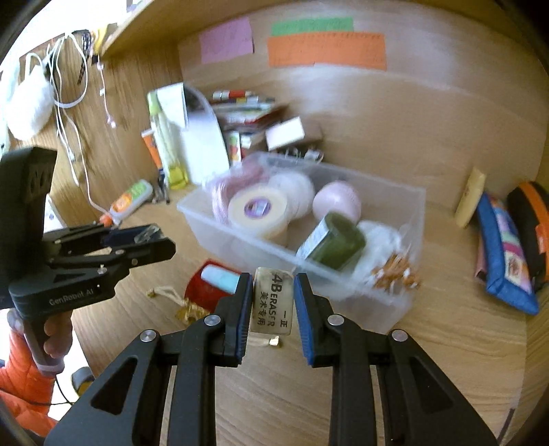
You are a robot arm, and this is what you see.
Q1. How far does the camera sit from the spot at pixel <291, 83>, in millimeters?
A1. Looks like 315 millimeters.

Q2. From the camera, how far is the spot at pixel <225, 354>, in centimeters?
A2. I'd say 6 centimeters.

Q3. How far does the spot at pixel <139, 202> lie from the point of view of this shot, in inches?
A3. Maybe 15 inches.

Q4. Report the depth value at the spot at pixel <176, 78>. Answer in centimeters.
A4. It's about 40 centimeters away.

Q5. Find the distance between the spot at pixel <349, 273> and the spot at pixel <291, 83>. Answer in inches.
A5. Estimated: 13 inches.

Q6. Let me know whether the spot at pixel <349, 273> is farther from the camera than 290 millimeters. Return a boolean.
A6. false

